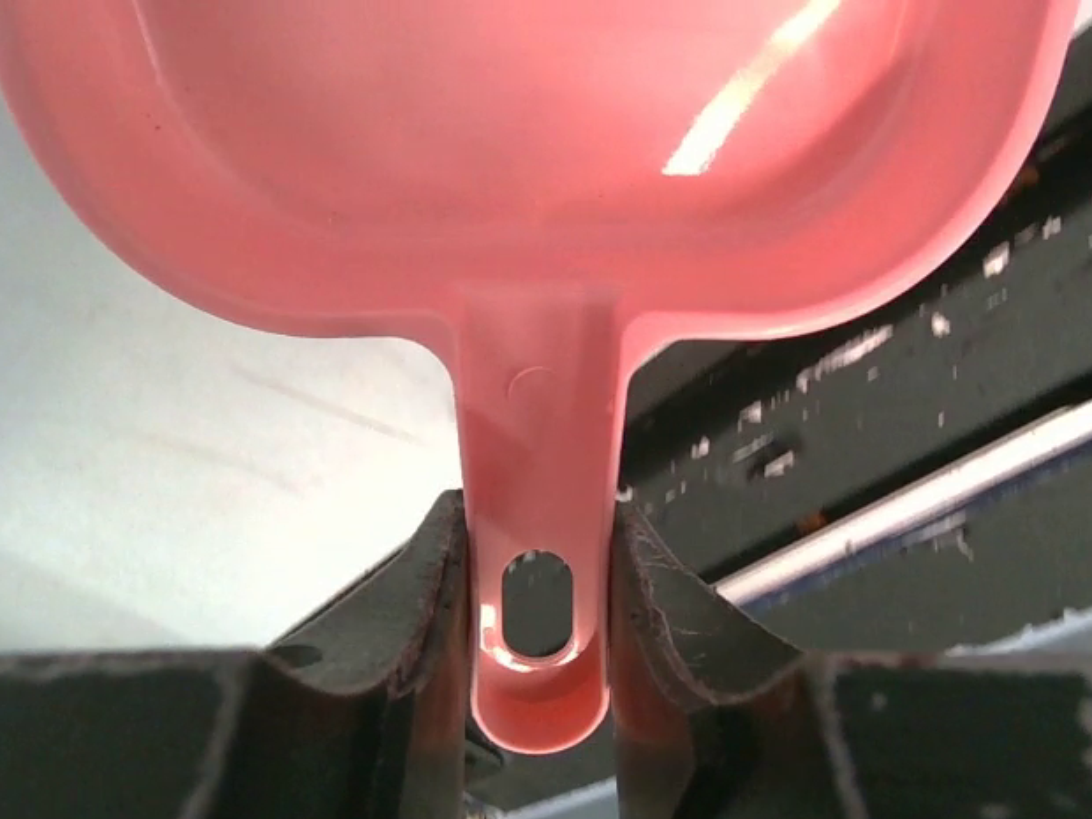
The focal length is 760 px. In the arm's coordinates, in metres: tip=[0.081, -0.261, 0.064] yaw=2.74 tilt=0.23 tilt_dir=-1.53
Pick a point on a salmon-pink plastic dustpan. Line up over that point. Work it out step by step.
Salmon-pink plastic dustpan: pixel (552, 159)
Where the gripper would land: (575, 367)
Gap right in the picture ~ -0.002 m
Gap up in the picture ~ 0.061 m
Picture right, in the arm's axes = (cos(yaw), sin(yaw)) = (cos(2.74), sin(2.74)) = (-0.920, 0.391)
Picture up, in the arm's axes = (-sin(yaw), cos(yaw)) = (-0.391, -0.920)
Move = gap right * picture right + gap up * picture up = -0.002 * (-0.920, 0.391) + 0.061 * (-0.391, -0.920) = (-0.022, -0.057) m
New position = tip + move = (0.081, -0.261) + (-0.022, -0.057) = (0.059, -0.318) m
Distance to move = sqrt((-0.022)**2 + (-0.057)**2) = 0.061 m
Lined up before moving (within 0.02 m)? 0.061 >= 0.02, so no
